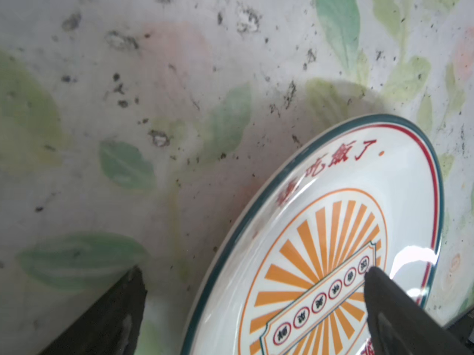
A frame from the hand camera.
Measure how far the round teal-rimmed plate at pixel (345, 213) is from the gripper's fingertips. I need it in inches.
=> roughly 3.0 inches
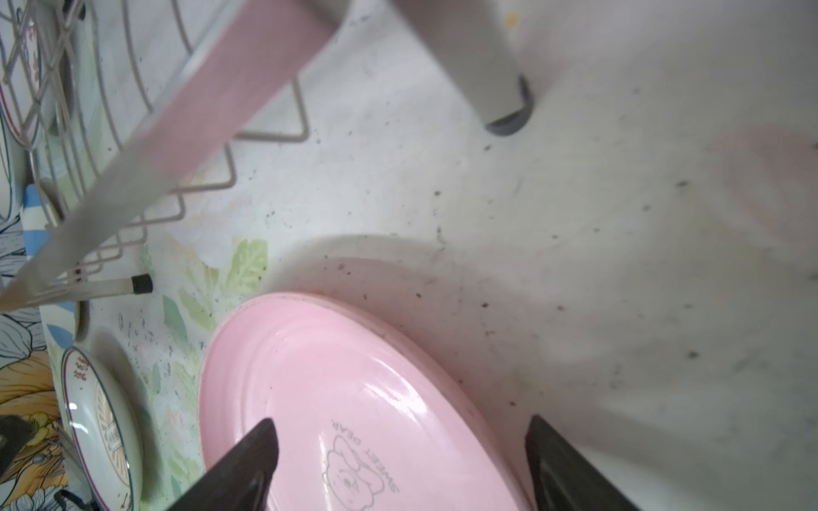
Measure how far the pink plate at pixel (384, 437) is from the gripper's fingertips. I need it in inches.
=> roughly 1.9 inches
